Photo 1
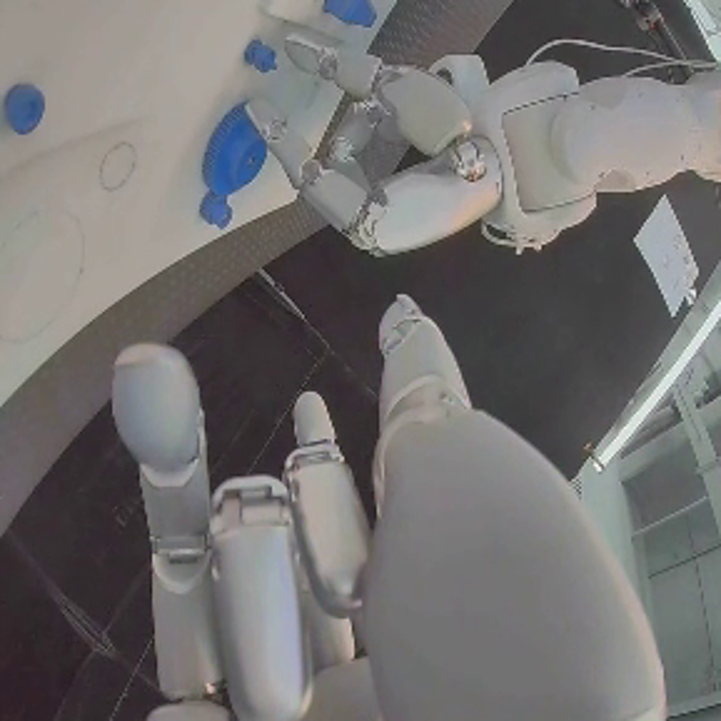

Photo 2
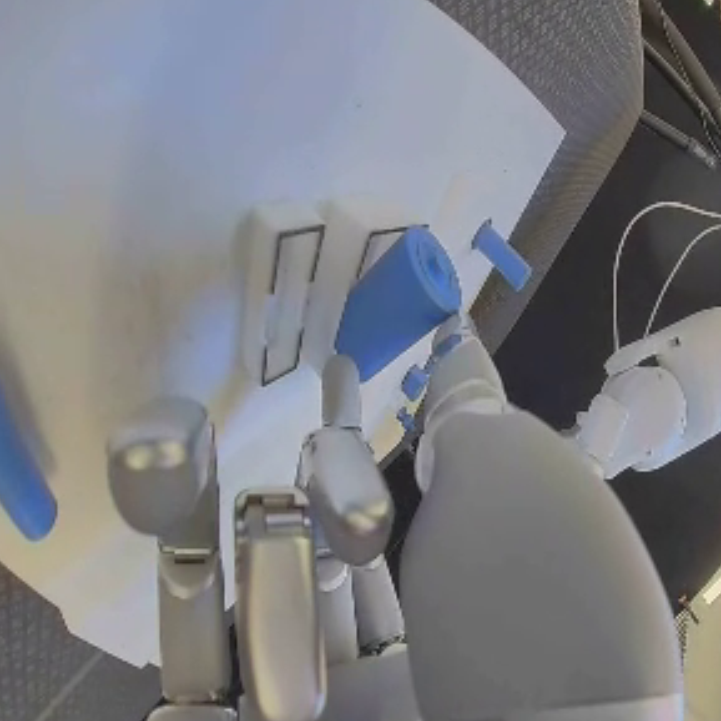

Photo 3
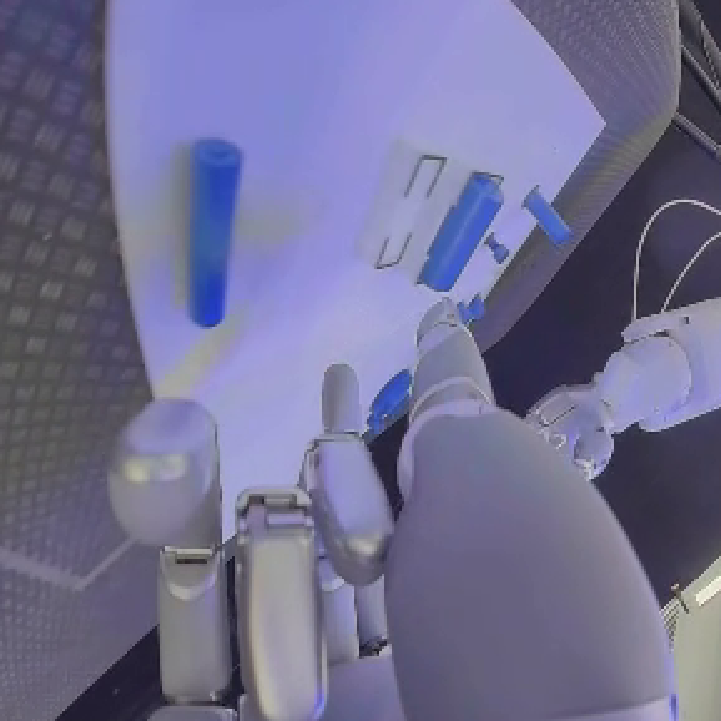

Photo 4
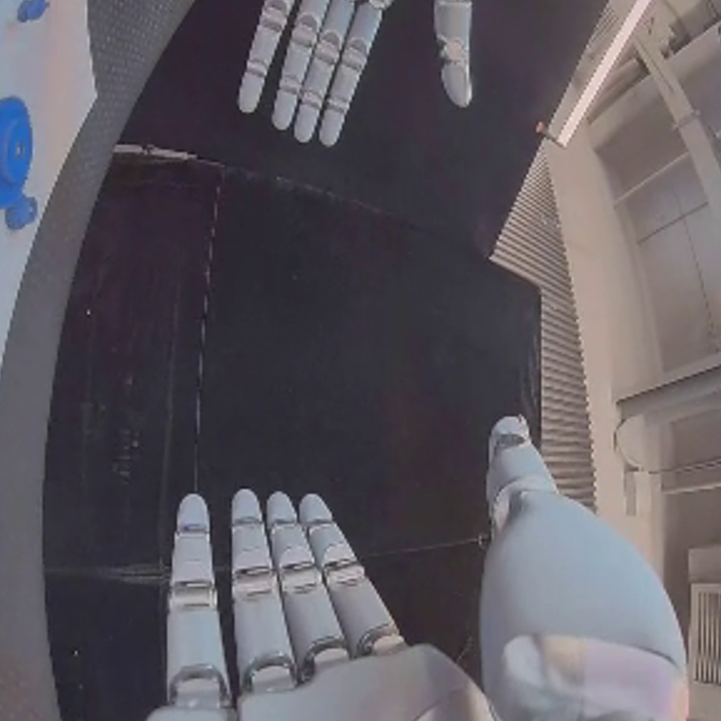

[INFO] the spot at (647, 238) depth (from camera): 201 centimeters
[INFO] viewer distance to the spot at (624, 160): 217 centimeters
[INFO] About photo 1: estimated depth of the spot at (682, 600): 141 centimeters
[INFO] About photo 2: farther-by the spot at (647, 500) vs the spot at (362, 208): 61 centimeters
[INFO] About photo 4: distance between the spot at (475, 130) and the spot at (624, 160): 238 centimeters
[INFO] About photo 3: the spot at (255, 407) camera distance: 21 centimeters
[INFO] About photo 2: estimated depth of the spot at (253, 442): 17 centimeters
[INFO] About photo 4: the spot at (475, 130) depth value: 90 centimeters
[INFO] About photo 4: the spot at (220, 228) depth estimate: 76 centimeters
